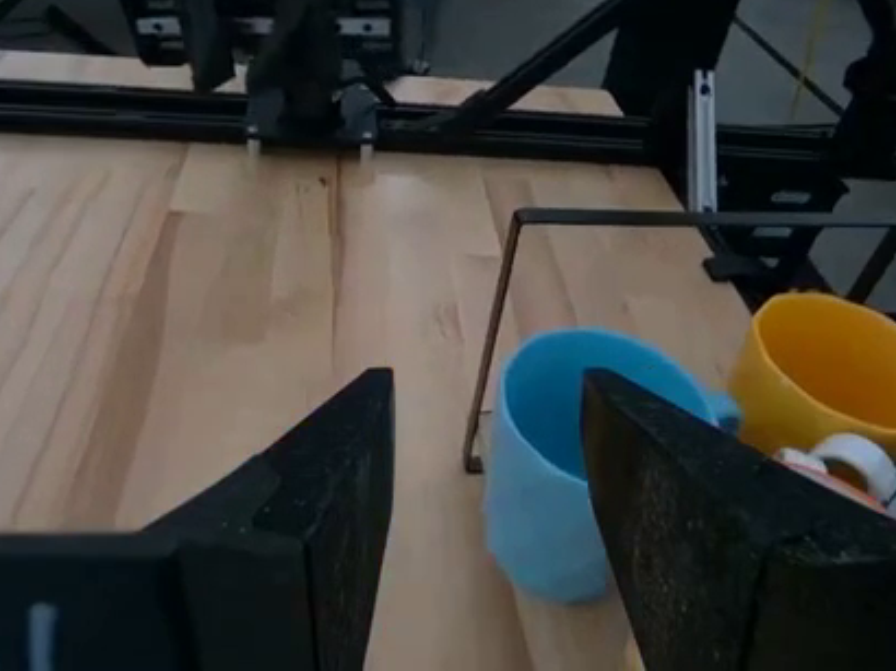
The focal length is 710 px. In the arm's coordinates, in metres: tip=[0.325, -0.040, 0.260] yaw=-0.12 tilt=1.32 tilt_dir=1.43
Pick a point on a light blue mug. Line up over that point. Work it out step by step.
Light blue mug: at (540, 519)
Spot straight below the gripper: below the picture
Error right in the picture ≈ 0.051 m
Error up in the picture ≈ 0.107 m
Picture right, in the arm's axes = (cos(yaw), sin(yaw)) = (cos(-0.12), sin(-0.12)) = (0.993, -0.120)
Picture up, in the arm's axes = (-sin(yaw), cos(yaw)) = (0.120, 0.993)
Move = error right × picture right + error up × picture up = 0.051 × (0.993, -0.120) + 0.107 × (0.120, 0.993) = (0.063, 0.100) m
Target = tip + move = (0.325, -0.040) + (0.063, 0.100) = (0.388, 0.060) m
Distance to move = √(0.063² + 0.100²) = 0.118 m
Already lined up (within 0.02 m)? 0.118 ≥ 0.02, so no
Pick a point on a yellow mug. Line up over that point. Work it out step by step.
Yellow mug: at (835, 374)
Spot straight below the gripper: below the picture
Error right in the picture ≈ 0.208 m
Error up in the picture ≈ 0.190 m
Picture right, in the arm's axes = (cos(yaw), sin(yaw)) = (cos(-0.12), sin(-0.12)) = (0.993, -0.120)
Picture up, in the arm's axes = (-sin(yaw), cos(yaw)) = (0.120, 0.993)
Move = error right × picture right + error up × picture up = 0.208 × (0.993, -0.120) + 0.190 × (0.120, 0.993) = (0.229, 0.164) m
Target = tip + move = (0.325, -0.040) + (0.229, 0.164) = (0.554, 0.124) m
Distance to move = √(0.229² + 0.164²) = 0.282 m
Already lined up (within 0.02 m)? 0.282 ≥ 0.02, so no
